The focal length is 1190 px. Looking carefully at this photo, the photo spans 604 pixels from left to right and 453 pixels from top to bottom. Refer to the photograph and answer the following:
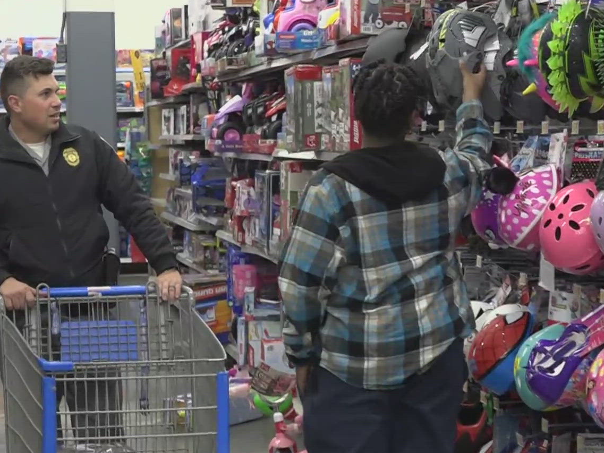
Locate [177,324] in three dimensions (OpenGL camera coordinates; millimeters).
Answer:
(-361, -282, -3438)

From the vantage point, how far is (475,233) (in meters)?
4.45

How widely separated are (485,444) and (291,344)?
186 cm

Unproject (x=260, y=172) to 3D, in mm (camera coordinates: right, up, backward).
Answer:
(-235, 300, -6648)

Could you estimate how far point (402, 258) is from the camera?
9.35 ft

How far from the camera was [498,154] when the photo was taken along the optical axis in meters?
4.34

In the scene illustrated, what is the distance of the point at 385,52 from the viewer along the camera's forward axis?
4382 mm

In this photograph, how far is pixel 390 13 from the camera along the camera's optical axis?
4755 mm

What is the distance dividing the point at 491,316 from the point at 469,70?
0.88 metres

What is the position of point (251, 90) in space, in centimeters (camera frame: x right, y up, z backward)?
(-32, 84, -734)

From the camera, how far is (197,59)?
8.57 meters

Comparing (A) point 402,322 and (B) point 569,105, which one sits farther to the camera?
(B) point 569,105

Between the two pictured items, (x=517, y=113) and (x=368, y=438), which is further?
(x=517, y=113)

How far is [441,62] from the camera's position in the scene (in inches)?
153

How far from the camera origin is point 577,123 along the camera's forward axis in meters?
3.62

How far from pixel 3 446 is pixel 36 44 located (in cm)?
668

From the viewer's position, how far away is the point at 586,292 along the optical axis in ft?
12.6

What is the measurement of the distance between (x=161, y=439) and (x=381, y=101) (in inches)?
43.6

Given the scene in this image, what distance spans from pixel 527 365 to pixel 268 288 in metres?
3.54

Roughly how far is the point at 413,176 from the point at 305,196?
26 cm
